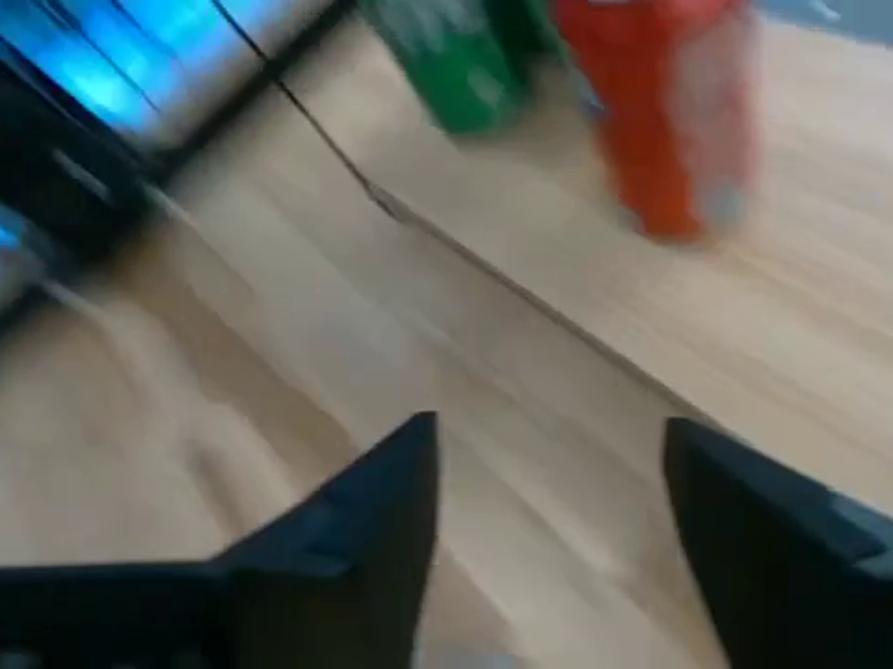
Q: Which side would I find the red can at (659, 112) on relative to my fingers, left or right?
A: right
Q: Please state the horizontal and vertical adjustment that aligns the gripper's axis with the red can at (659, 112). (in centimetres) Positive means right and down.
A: (4.0, -5.5)
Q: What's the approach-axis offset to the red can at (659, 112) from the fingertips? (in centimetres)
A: 12.4
